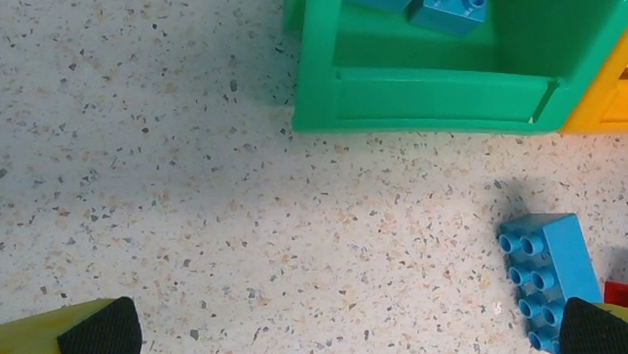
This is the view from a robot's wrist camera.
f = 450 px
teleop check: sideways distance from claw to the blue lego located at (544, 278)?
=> 3 inches right, roughly.
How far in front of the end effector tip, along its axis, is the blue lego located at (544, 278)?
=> 3 inches ahead.
